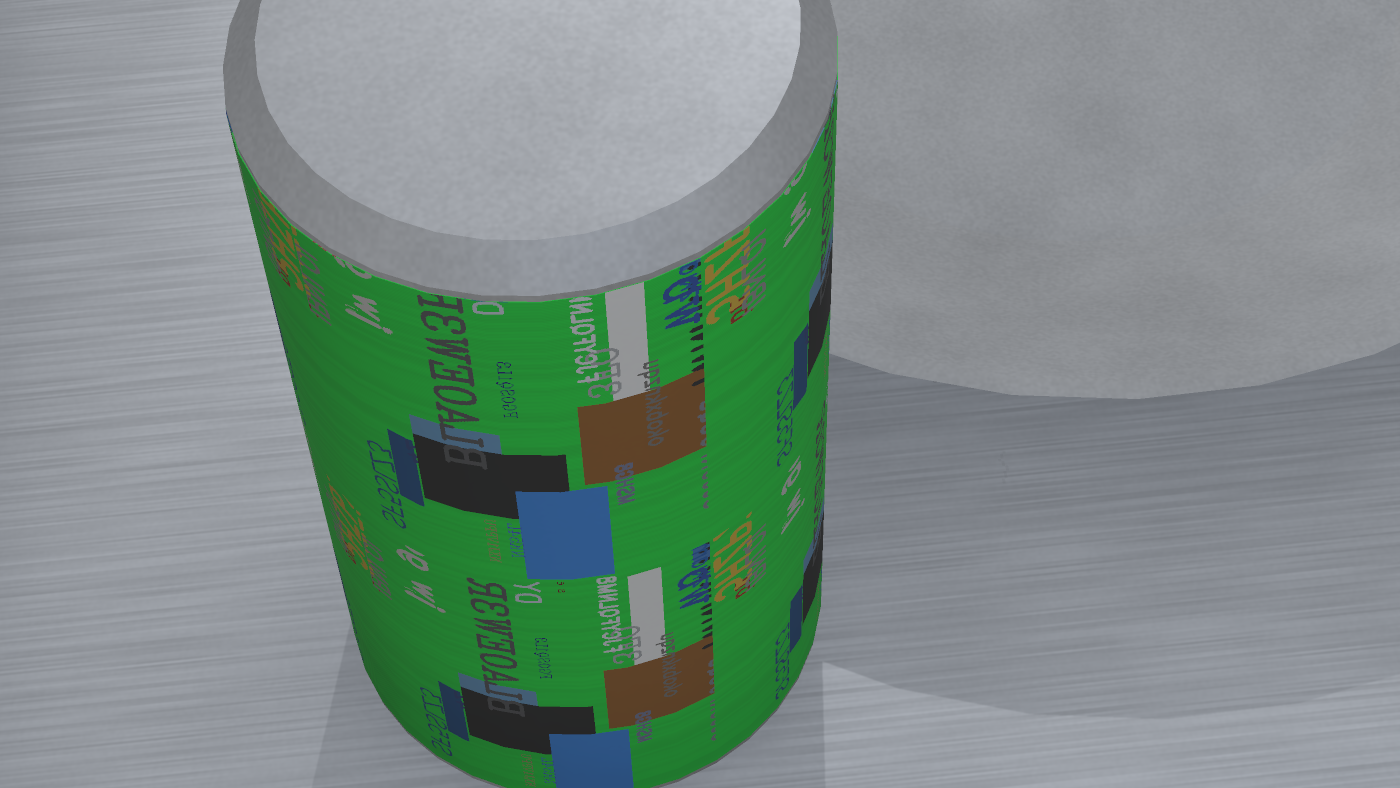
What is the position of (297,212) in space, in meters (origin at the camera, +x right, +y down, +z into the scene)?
(-0.041, -0.019, 0.285)

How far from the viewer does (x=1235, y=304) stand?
0.41 metres

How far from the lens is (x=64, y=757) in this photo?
38.3 centimetres

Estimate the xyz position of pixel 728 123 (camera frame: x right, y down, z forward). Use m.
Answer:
(0.003, -0.028, 0.287)

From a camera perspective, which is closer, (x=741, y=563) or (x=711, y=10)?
(x=711, y=10)

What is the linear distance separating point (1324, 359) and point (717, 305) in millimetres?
129

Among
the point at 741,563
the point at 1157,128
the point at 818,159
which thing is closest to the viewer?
the point at 818,159

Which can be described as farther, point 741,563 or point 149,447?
point 149,447

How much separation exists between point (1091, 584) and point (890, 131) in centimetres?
8.5

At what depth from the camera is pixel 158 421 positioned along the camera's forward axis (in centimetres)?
41.5

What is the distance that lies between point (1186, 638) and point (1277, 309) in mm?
50

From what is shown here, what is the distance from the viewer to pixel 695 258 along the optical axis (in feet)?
0.93

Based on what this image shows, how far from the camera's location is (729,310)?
0.29 meters

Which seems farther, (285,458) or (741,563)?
(285,458)

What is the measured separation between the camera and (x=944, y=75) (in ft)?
1.46

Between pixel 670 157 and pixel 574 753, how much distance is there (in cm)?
10.6

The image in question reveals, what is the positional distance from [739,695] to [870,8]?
137 mm

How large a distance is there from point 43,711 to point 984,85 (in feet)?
0.57

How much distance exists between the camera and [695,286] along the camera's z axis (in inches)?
11.28

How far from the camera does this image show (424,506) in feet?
1.04

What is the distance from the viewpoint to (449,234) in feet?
0.92

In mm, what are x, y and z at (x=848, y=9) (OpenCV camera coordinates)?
(24, -63, 453)

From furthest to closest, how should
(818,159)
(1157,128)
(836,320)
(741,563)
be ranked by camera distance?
(1157,128) > (836,320) > (741,563) > (818,159)
